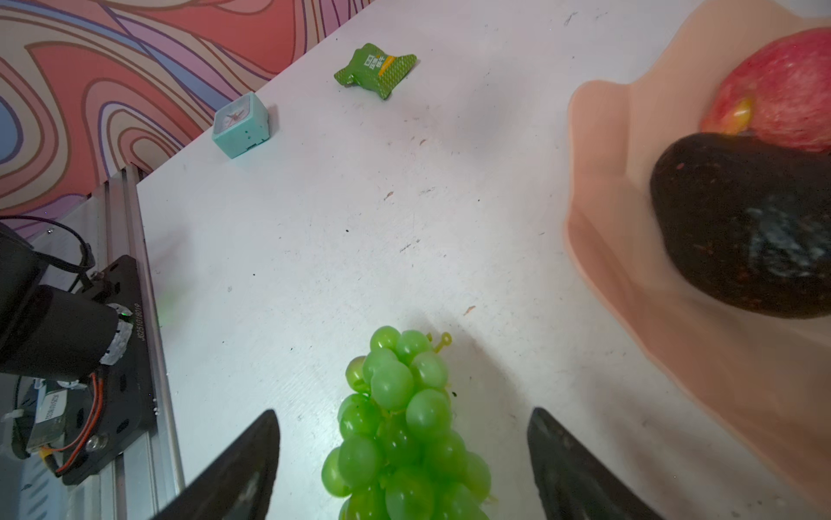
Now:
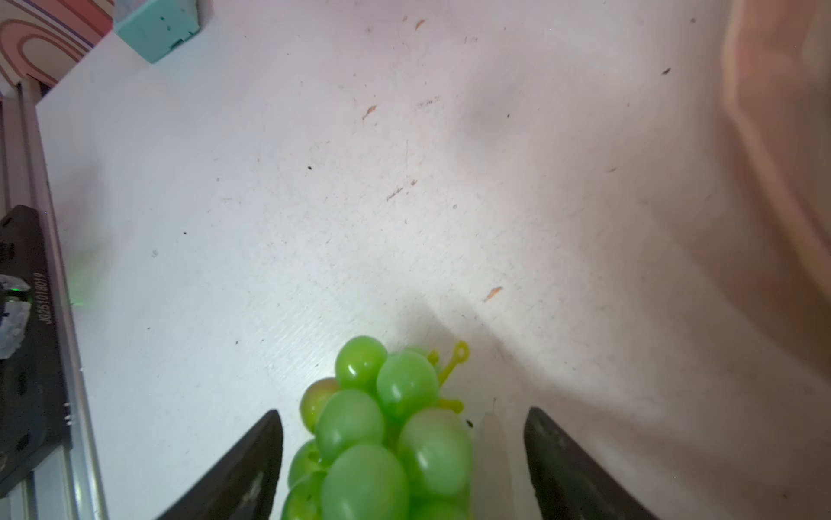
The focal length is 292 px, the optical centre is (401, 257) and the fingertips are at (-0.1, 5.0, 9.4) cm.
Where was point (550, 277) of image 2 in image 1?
[505, 299]
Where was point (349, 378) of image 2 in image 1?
[379, 347]
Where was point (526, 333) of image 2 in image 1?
[490, 334]
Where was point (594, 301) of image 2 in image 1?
[531, 313]
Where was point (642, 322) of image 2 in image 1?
[561, 325]
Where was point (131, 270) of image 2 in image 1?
[211, 301]
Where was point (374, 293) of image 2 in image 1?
[391, 312]
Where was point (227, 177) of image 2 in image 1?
[287, 236]
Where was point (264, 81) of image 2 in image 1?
[315, 174]
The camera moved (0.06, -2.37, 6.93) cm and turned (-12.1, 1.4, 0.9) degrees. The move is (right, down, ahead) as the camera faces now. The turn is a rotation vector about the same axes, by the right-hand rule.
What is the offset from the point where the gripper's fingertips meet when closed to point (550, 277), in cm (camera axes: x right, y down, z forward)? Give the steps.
Same point in image 1: (505, 299)
Lens distortion: small
Without the rotation = (505, 299) rotated by (12.1, -1.4, -0.9) degrees = (496, 235)
Shift in x = 496 - 550 = -54 px
Pixels from centre = 496 - 401 = 95 px
Depth = (focal length * move right - pixels from centre * move ahead) / shift = (292 * 0.06 - 95 * 6.93) / (-54) = (17.52 - 658.35) / (-54) = -640.83 / (-54) = 11.9 cm
Right of the camera = (x - centre x) * depth / focal length = (550 - 401) * 11.9 / 292 = 6.1 cm
Down from the camera = (y - centre y) * depth / focal length = (277 - 257) * 11.9 / 292 = 0.8 cm
Offset = (right, down, depth) - fingertips = (6.1, 0.8, 11.9) - (-0.1, 5.0, 9.4) = (6.2, -4.2, 2.5) cm
Between the fingers? no
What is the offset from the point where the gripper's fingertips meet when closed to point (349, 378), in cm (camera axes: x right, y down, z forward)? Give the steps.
Same point in image 1: (379, 347)
Lens distortion: small
Without the rotation = (379, 347) rotated by (12.1, -1.4, -0.9) degrees = (374, 283)
Shift in y = 283 - 378 = -95 px
Pixels from centre = 283 - 257 = 26 px
Depth = (focal length * move down - pixels from centre * move ahead) / shift = (292 * (-2.37) - 26 * 6.93) / (-95) = (-692.04 - 180.18) / (-95) = -872.22 / (-95) = 9.2 cm
Right of the camera: about -1.6 cm
Down from the camera: about 3.5 cm
Offset = (right, down, depth) - fingertips = (-1.6, 3.5, 9.2) - (-0.1, 5.0, 9.4) = (-1.5, -1.5, -0.2) cm
Between the fingers? maybe
